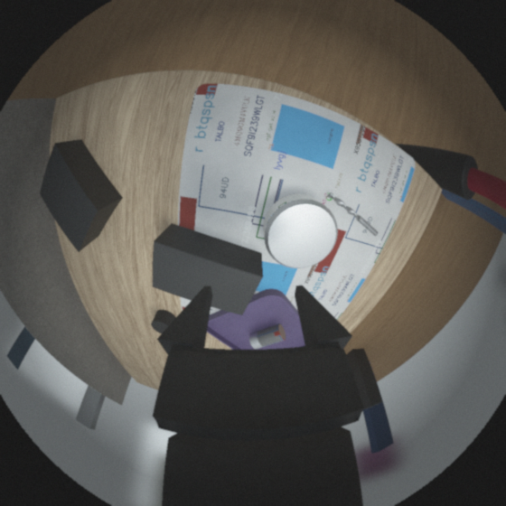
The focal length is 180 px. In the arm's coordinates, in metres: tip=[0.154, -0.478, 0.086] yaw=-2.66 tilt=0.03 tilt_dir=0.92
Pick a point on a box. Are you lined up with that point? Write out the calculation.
Box: at (205, 265)
Where the gripper would land: (254, 230)
Offset right in the picture ≈ -0.052 m
Offset up in the picture ≈ -0.018 m
Picture right, in the arm's axes = (cos(yaw), sin(yaw)) = (cos(-2.66), sin(-2.66)) = (-0.886, -0.463)
Picture up, in the arm's axes = (-sin(yaw), cos(yaw)) = (0.463, -0.886)
Move = offset right · picture right + offset up · picture up = -0.052 · (-0.886, -0.463) + (-0.018) · (0.463, -0.886) = (0.038, 0.040) m
New position = tip + move = (0.154, -0.478) + (0.038, 0.040) = (0.192, -0.438) m
Distance to move = √(0.038² + 0.040²) = 0.055 m
Lined up (within 0.02 m)? 0.055 ≥ 0.02, so no
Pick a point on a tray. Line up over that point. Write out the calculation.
Tray: at (257, 321)
Where the gripper would land: (254, 230)
Offset right in the picture ≈ 0.008 m
Offset up in the picture ≈ -0.176 m
Picture right, in the arm's axes = (cos(yaw), sin(yaw)) = (cos(-2.66), sin(-2.66)) = (-0.886, -0.463)
Picture up, in the arm's axes = (-sin(yaw), cos(yaw)) = (0.463, -0.886)
Move = offset right · picture right + offset up · picture up = 0.008 · (-0.886, -0.463) + (-0.176) · (0.463, -0.886) = (-0.089, 0.152) m
New position = tip + move = (0.154, -0.478) + (-0.089, 0.152) = (0.065, -0.326) m
Distance to move = √((-0.089)² + 0.152²) = 0.176 m
Lined up before the move (within 0.02 m)? 0.176 ≥ 0.02, so no
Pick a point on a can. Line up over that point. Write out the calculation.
Can: at (299, 230)
Where the gripper would land: (254, 230)
Offset right in the picture ≈ 0.048 m
Offset up in the picture ≈ 0.016 m
Picture right, in the arm's axes = (cos(yaw), sin(yaw)) = (cos(-2.66), sin(-2.66)) = (-0.886, -0.463)
Picture up, in the arm's axes = (-sin(yaw), cos(yaw)) = (0.463, -0.886)
Move = offset right · picture right + offset up · picture up = 0.048 · (-0.886, -0.463) + 0.016 · (0.463, -0.886) = (-0.035, -0.036) m
New position = tip + move = (0.154, -0.478) + (-0.035, -0.036) = (0.119, -0.514) m
Distance to move = √((-0.035)² + (-0.036)²) = 0.050 m
Lined up before the move (within 0.02 m)? 0.050 ≥ 0.02, so no
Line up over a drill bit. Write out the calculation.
Drill bit: at (354, 214)
Where the gripper would land: (254, 230)
Offset right in the picture ≈ 0.128 m
Offset up in the picture ≈ 0.030 m
Picture right, in the arm's axes = (cos(yaw), sin(yaw)) = (cos(-2.66), sin(-2.66)) = (-0.886, -0.463)
Picture up, in the arm's axes = (-sin(yaw), cos(yaw)) = (0.463, -0.886)
Move = offset right · picture right + offset up · picture up = 0.128 · (-0.886, -0.463) + 0.030 · (0.463, -0.886) = (-0.100, -0.086) m
New position = tip + move = (0.154, -0.478) + (-0.100, -0.086) = (0.054, -0.564) m
Distance to move = √((-0.100)² + (-0.086)²) = 0.132 m
Lined up before the move (within 0.02 m)? 0.132 ≥ 0.02, so no
